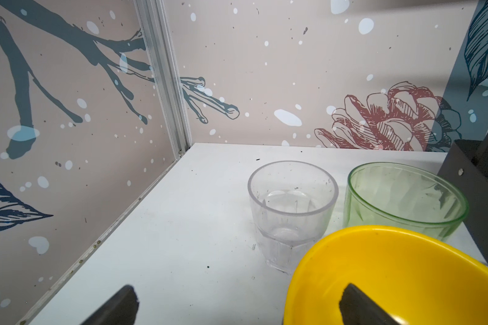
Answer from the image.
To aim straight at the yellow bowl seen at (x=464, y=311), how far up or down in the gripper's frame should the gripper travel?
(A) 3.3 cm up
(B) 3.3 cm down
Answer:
B
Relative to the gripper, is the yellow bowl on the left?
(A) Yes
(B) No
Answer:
B
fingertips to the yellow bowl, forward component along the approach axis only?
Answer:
1.1 cm
